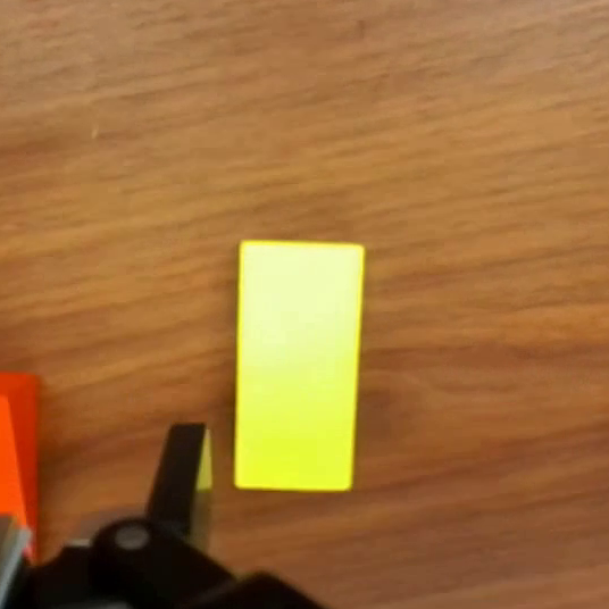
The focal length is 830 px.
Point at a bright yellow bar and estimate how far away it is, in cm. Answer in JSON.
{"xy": [301, 278], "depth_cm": 19.2}
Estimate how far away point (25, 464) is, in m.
0.200
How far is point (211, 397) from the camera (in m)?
0.210
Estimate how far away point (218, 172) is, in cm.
19.9
